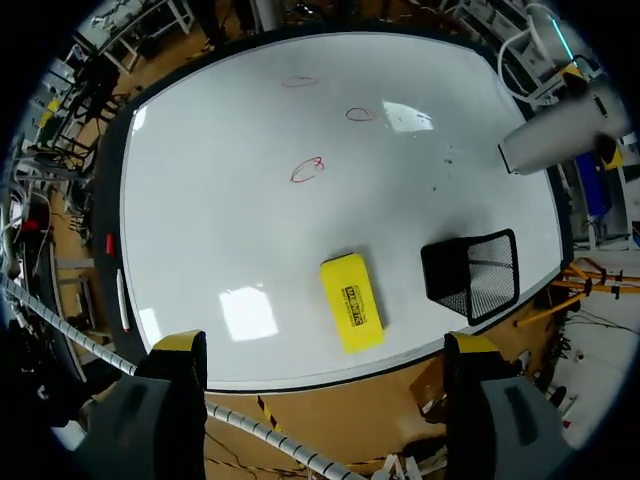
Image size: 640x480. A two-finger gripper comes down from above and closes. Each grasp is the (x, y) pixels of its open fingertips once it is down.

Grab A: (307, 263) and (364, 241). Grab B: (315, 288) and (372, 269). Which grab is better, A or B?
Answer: B

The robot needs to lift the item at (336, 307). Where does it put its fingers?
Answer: [[322, 310], [379, 292]]

